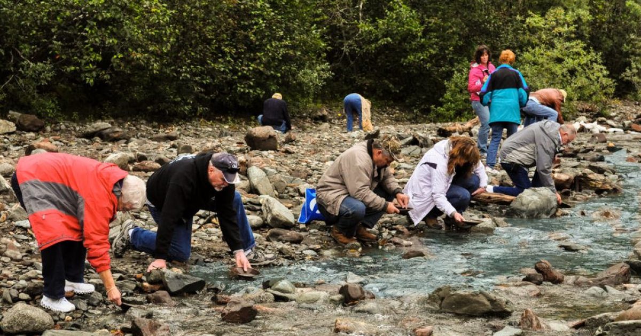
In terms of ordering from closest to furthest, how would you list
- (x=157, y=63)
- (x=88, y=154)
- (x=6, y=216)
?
1. (x=6, y=216)
2. (x=88, y=154)
3. (x=157, y=63)

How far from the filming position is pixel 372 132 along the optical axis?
18.3 m

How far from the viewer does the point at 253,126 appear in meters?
21.0

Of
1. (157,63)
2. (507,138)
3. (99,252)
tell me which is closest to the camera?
(99,252)

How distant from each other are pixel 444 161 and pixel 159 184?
12.3ft

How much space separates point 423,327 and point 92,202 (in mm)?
2692

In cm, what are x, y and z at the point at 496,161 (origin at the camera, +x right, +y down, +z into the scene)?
(358, -14, 1376)

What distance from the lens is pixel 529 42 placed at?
29.5 m

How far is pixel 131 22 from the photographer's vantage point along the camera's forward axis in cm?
1612

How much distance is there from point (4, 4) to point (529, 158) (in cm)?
1156

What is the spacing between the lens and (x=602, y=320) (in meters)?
5.10

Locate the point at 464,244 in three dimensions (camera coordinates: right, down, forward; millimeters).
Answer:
(1801, 949, 8438)

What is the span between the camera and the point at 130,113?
62.5ft

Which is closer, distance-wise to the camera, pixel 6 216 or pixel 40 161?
pixel 40 161

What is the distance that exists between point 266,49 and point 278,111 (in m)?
2.88

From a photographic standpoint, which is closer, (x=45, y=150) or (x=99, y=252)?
(x=99, y=252)

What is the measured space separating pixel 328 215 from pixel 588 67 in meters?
23.8

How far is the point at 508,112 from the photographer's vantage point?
11406 millimetres

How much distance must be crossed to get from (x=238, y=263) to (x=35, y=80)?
11129 mm

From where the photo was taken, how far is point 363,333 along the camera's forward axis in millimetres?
5211

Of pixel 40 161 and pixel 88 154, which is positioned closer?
pixel 40 161

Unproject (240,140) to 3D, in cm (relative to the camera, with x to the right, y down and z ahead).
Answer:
(-197, -68, 1667)

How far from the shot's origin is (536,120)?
39.5ft
